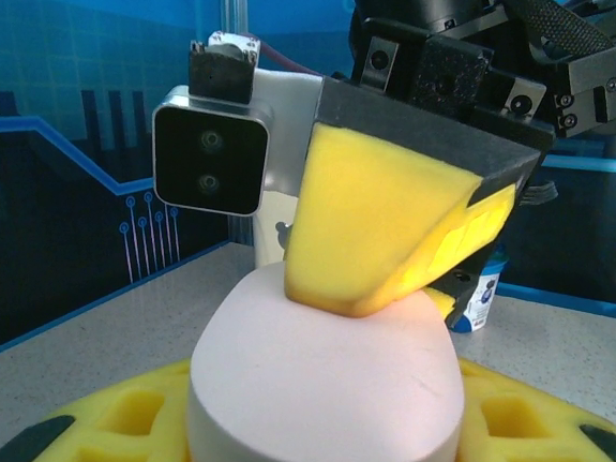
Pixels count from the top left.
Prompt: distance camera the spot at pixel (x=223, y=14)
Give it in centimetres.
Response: 78.6 centimetres.

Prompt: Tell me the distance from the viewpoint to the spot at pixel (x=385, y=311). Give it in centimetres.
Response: 7.5 centimetres.

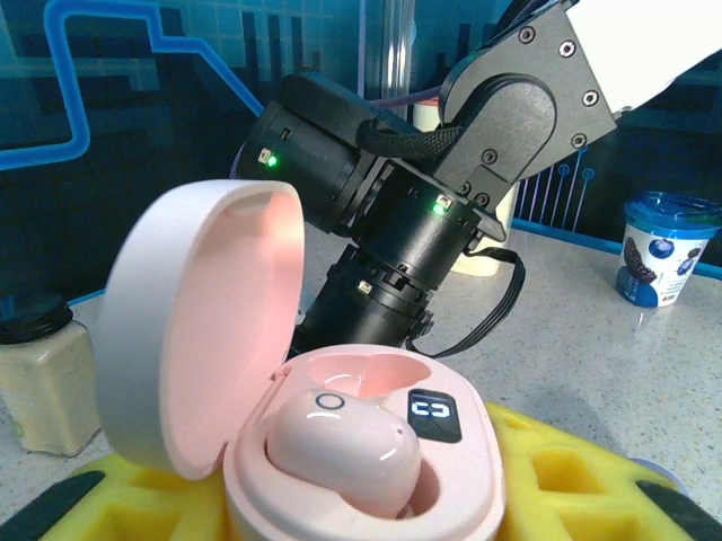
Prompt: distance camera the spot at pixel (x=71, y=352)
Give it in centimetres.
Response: 27.4 centimetres.

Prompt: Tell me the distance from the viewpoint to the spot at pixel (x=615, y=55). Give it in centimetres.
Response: 17.3 centimetres.

